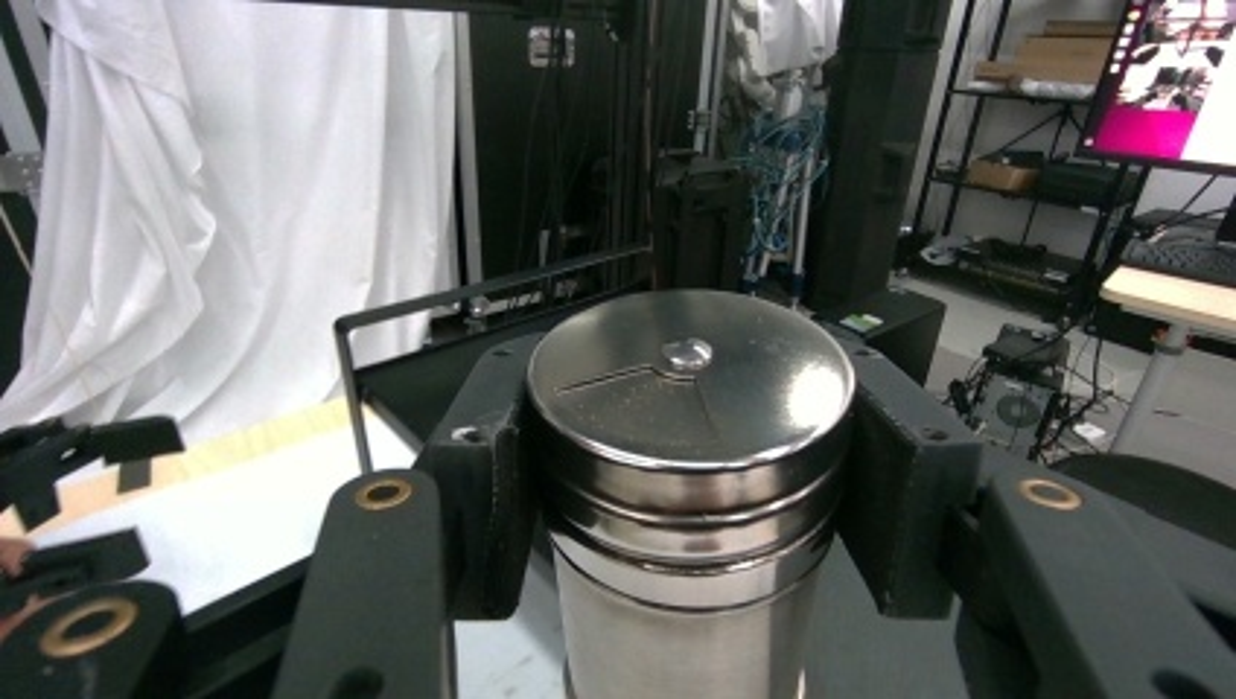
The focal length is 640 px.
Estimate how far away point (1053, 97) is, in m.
2.344
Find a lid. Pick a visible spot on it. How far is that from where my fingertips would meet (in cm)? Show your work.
Where the fingertips would meet: pixel (667, 384), depth ≈ 11.2 cm
Lid: pixel (689, 380), depth ≈ 8.2 cm
Ahead = object depth - fingertip depth = 8.2 - 11.2 = -3.0 cm
Right of the fingertips ≈ 0.0 cm
Down from the fingertips ≈ -0.2 cm
Distance = √(ahead² + right² + down²) = √((-3.0)² + 0.0² + (-0.2)²) = 3.0 cm
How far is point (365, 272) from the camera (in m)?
1.696
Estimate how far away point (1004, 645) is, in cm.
6.3
